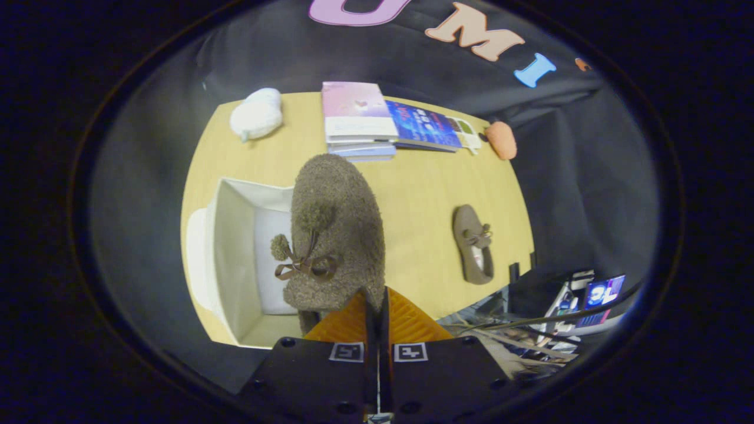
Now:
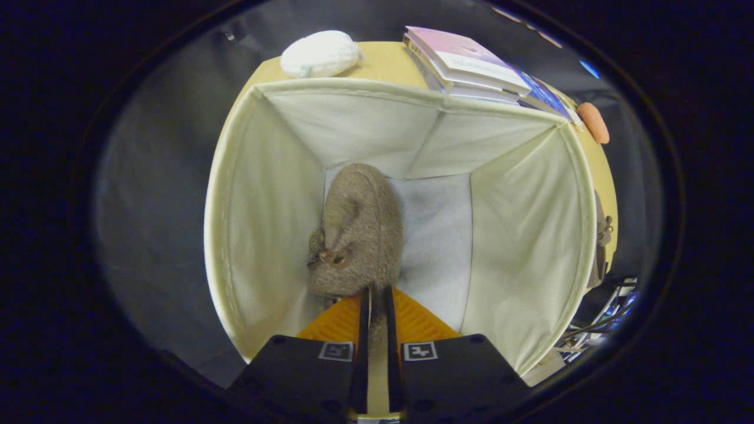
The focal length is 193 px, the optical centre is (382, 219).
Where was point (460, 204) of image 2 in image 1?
hidden
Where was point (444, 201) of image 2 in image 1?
hidden
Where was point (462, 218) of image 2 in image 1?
hidden
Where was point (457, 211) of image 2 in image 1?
hidden
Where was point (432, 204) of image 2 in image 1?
hidden
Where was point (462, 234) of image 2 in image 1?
hidden
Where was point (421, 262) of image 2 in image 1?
hidden
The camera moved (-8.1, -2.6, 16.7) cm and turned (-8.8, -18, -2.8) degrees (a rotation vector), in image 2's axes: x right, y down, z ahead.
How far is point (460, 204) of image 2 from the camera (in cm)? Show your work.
Match in image 1: hidden, so can't triangulate
Depth ≈ 21.8 cm
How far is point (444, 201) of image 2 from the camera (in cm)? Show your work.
Match in image 1: hidden, so can't triangulate
Depth ≈ 21.8 cm
